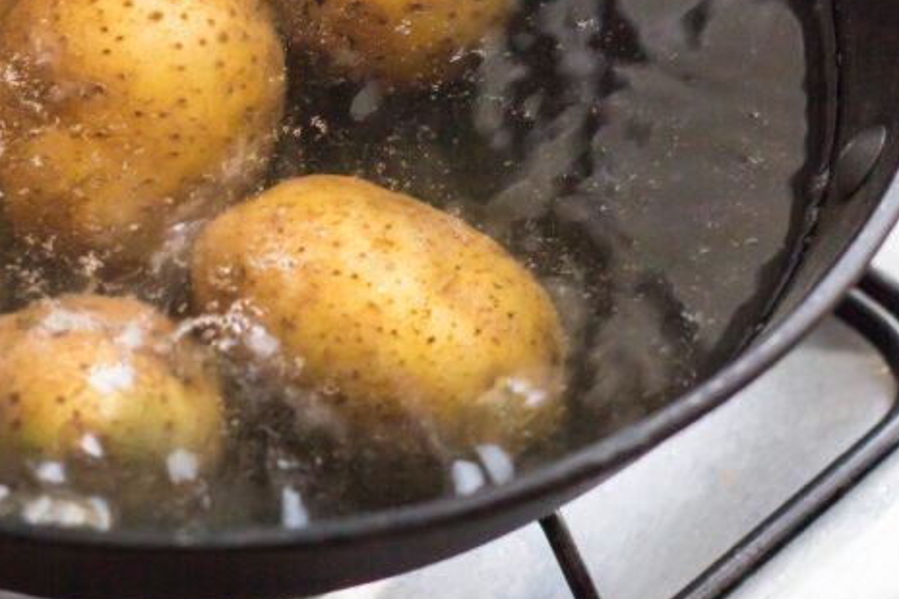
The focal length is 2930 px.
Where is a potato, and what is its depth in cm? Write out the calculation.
Pixel: (388, 311)
Edges: (210, 227), (558, 394)
Size in the image = √((558 - 210)² + (394 - 227)²) = 386 px
True size ≈ 6.7 cm
Depth = focal length × true size / size in the image = 2930 × 6.7 / 386 = 50.9 cm
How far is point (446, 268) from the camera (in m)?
0.509
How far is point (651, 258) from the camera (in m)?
0.522
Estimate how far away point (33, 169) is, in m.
0.522
